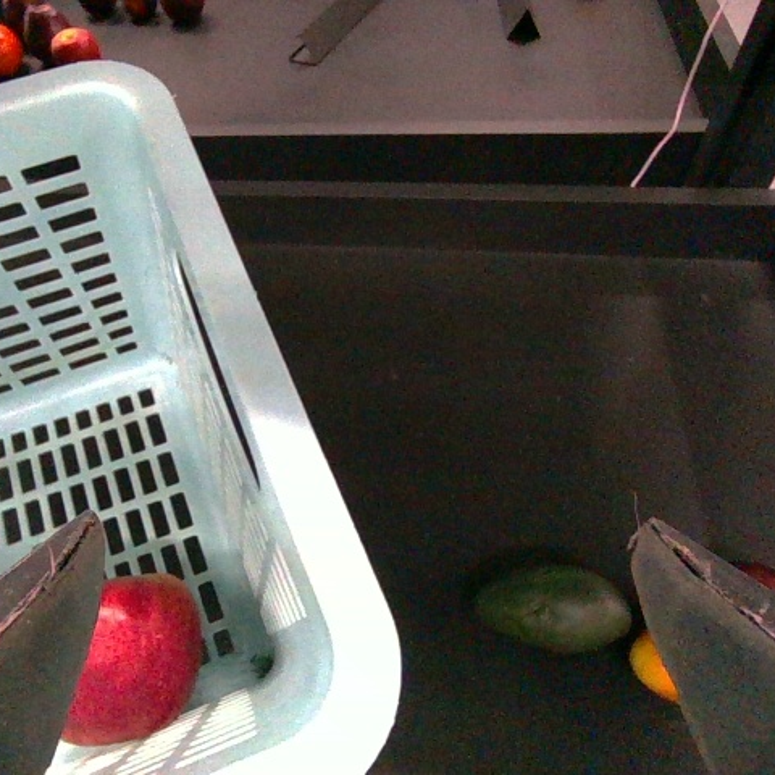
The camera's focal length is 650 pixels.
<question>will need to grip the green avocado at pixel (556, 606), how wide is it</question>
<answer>That'd be about 58 millimetres.</answer>
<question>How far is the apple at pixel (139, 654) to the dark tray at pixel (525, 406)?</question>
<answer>That's roughly 423 millimetres.</answer>
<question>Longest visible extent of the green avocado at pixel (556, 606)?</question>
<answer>It's 99 millimetres long.</answer>
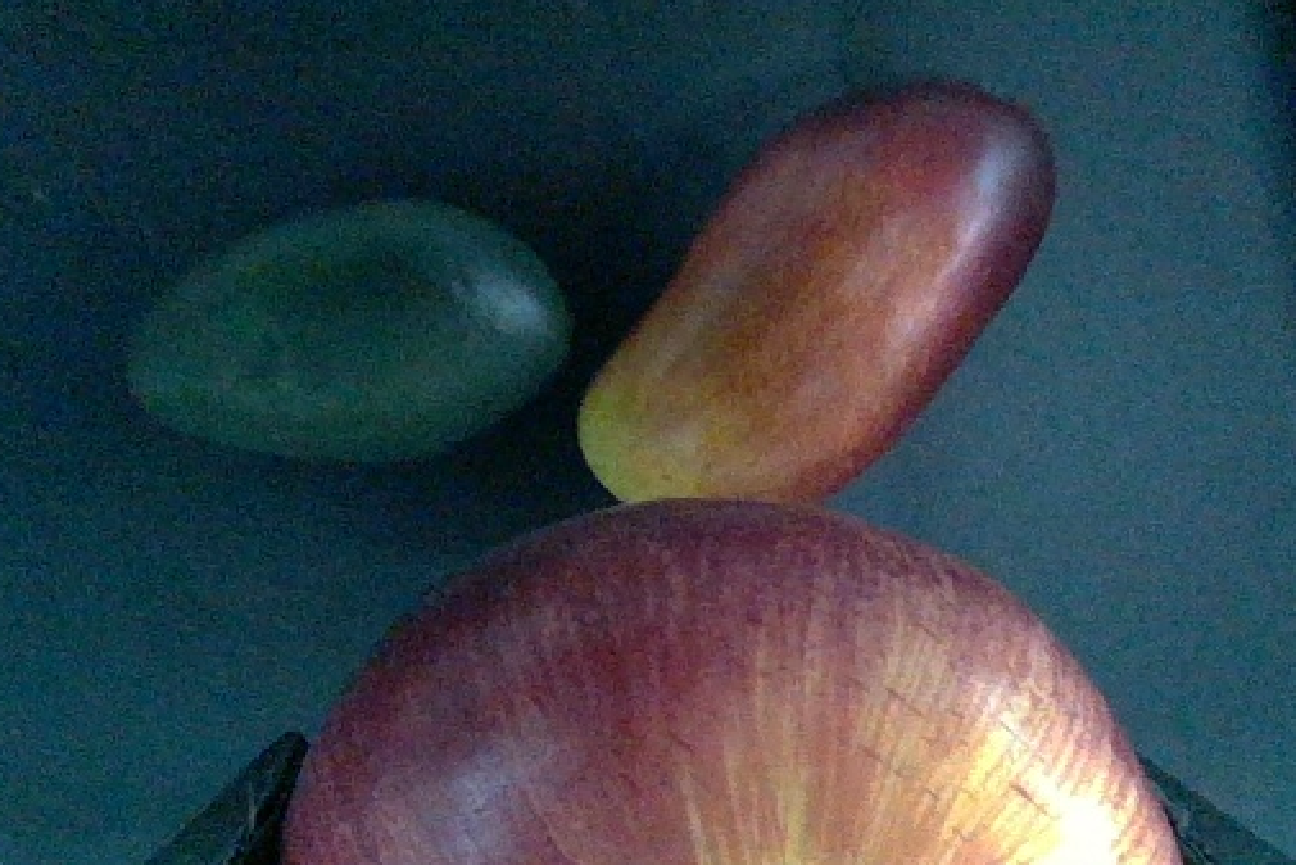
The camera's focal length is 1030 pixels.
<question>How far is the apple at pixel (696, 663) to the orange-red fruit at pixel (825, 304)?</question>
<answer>That's roughly 156 millimetres.</answer>
